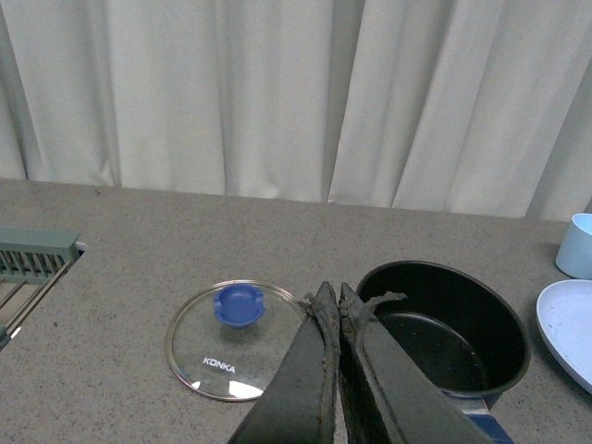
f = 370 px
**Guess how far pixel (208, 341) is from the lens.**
16.5 in or so.

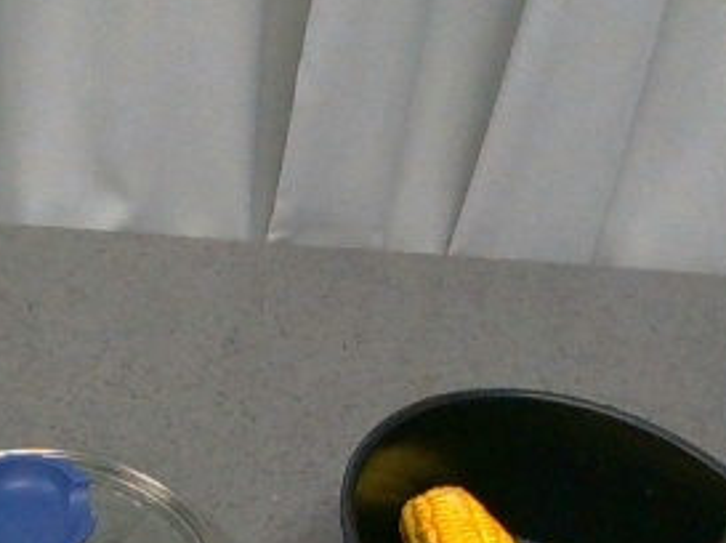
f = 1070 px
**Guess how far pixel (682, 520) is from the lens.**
17.8 in or so.

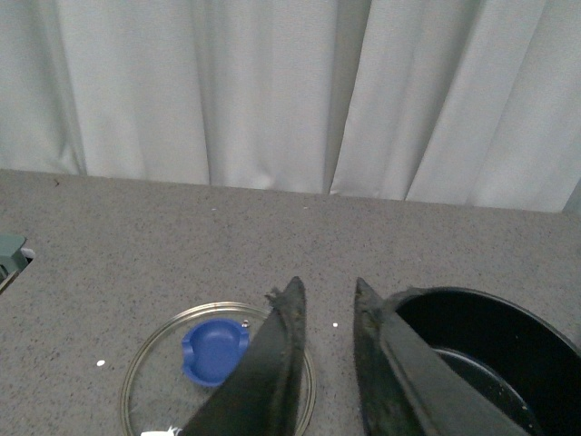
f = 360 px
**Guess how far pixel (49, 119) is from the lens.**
21.2 in or so.

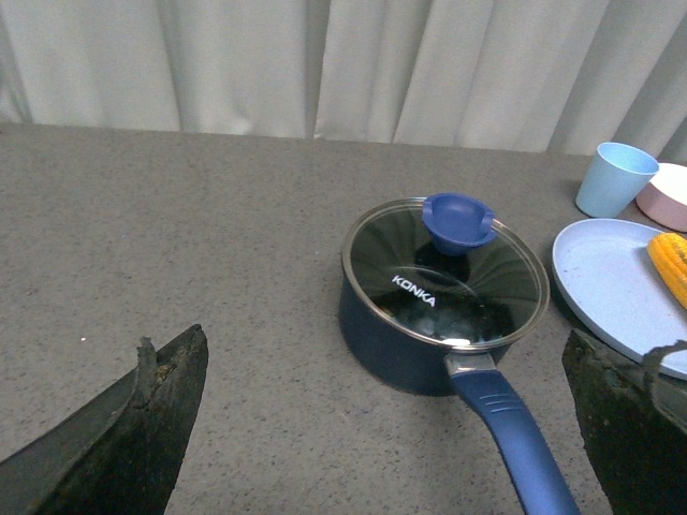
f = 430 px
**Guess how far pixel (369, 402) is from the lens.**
13.7 in or so.

